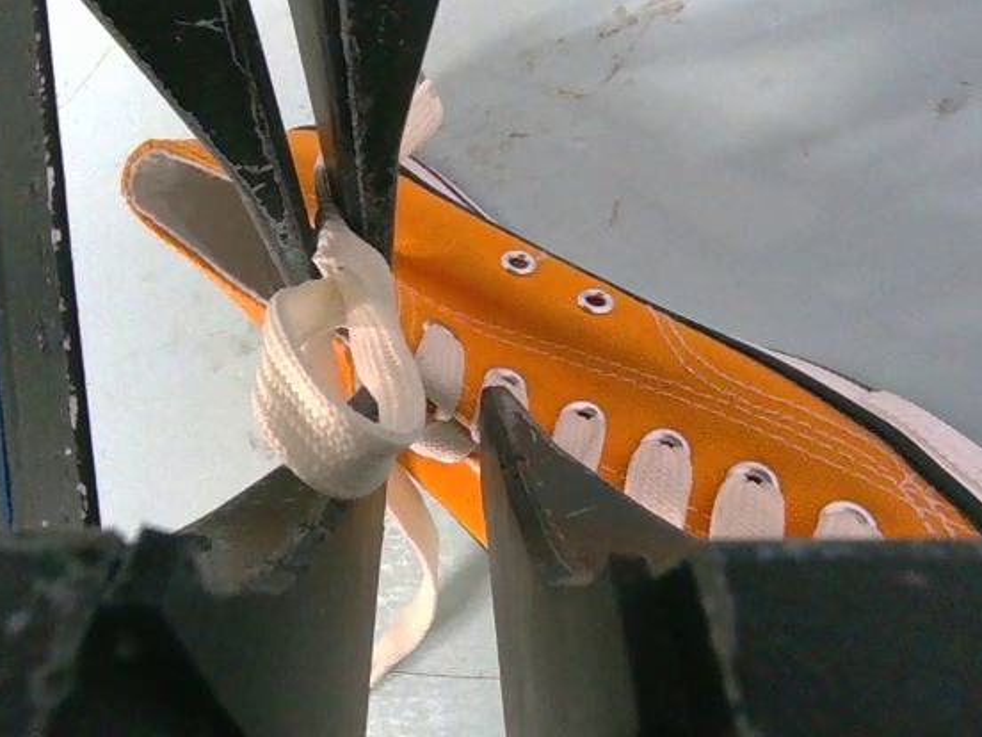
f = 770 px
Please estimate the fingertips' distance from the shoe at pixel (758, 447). Approx. 6.3 cm
